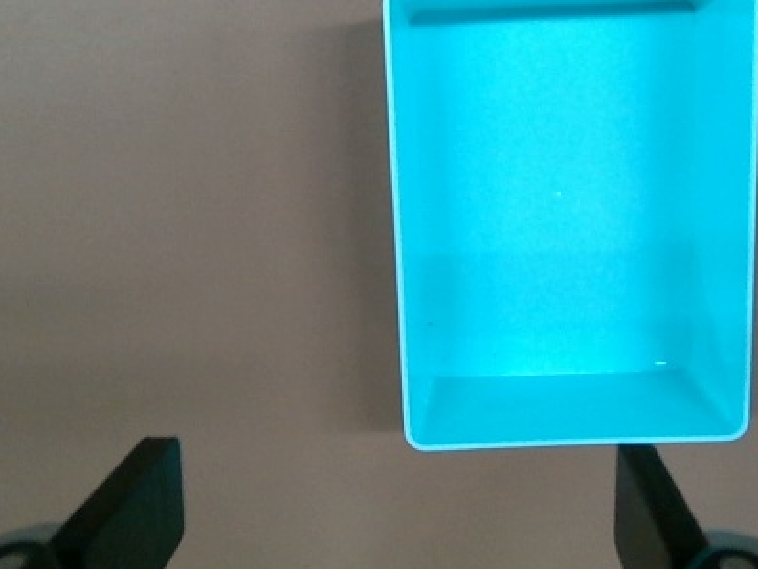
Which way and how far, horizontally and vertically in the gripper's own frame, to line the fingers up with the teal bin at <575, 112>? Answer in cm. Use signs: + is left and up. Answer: (-10.7, 7.0)
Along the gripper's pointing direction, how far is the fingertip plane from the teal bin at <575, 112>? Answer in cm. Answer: 41.6
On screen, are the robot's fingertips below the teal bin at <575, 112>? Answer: yes
